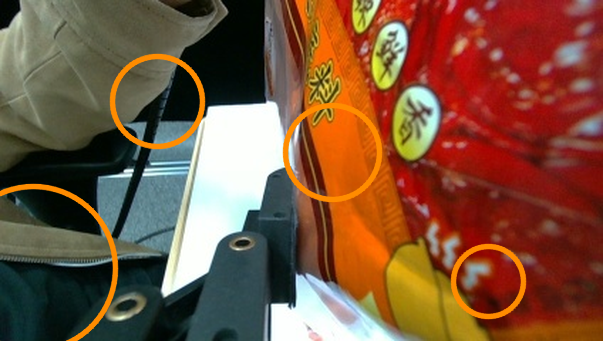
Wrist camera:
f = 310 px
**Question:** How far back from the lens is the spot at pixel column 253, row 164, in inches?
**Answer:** Around 14.5in.

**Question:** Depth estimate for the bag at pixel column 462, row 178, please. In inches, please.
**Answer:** Around 1.8in.

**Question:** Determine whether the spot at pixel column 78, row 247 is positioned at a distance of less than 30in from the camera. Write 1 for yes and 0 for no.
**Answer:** 1

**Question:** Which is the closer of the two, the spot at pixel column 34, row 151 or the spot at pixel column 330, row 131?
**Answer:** The spot at pixel column 330, row 131.

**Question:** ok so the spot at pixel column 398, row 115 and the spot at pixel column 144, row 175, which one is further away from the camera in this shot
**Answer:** The spot at pixel column 144, row 175.

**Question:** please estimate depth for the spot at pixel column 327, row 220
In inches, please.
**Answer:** Around 3.0in.

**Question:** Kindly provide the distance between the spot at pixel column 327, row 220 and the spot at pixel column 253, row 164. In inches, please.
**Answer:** Around 11.8in.

